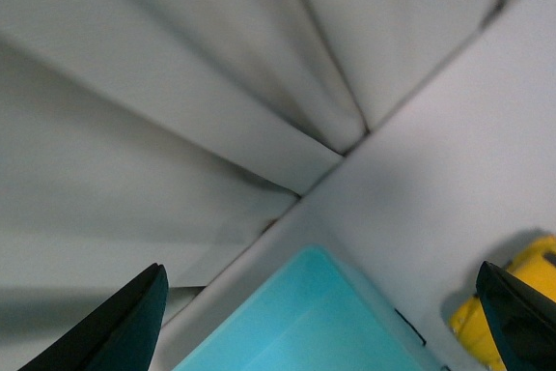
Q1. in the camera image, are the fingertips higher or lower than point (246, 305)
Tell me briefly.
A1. In the camera image, the fingertips appear higher than point (246, 305).

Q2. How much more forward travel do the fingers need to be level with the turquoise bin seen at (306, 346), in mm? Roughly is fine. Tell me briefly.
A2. Approx. 143 millimeters.

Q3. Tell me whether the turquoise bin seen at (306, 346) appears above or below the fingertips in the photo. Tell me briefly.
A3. In the photo, the turquoise bin seen at (306, 346) is below the fingertips.

